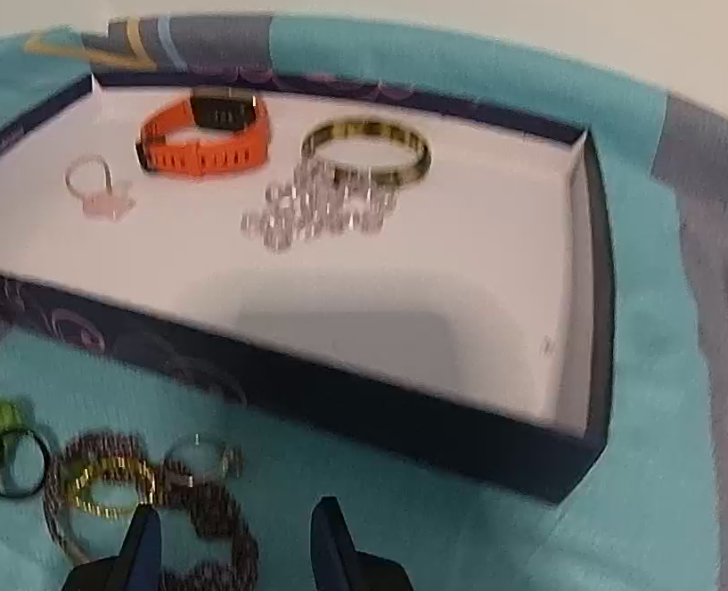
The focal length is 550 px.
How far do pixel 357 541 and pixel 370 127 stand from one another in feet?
0.696

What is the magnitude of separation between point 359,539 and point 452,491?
28 millimetres

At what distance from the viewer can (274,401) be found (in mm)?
145

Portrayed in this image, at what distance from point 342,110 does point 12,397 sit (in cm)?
21.0

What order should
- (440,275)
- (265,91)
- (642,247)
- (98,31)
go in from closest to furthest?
(440,275)
(642,247)
(265,91)
(98,31)

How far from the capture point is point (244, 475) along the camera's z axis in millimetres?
137

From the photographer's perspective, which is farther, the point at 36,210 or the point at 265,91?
the point at 265,91

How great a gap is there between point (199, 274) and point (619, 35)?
28.3 centimetres

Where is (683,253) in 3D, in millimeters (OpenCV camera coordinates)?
(151, -25, 225)

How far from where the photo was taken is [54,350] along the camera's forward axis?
167mm

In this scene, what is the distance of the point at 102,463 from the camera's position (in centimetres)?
13.5

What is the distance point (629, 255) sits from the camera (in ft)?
0.728

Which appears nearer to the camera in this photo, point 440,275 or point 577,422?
point 577,422

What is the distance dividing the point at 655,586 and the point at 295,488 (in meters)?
0.105

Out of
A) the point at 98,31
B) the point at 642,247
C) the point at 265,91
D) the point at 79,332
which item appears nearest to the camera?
the point at 79,332

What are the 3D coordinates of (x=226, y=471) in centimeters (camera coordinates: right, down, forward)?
(-3.6, 4.7, 13.8)

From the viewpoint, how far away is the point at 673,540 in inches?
5.05

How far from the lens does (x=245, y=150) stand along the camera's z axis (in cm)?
24.2

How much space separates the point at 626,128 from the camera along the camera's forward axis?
29.4 cm

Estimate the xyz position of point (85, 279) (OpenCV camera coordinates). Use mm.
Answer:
(-107, -9, 193)

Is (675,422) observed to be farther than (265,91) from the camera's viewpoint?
No

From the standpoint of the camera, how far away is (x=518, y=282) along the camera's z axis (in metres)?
0.202

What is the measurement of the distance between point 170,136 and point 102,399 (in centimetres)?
17.7
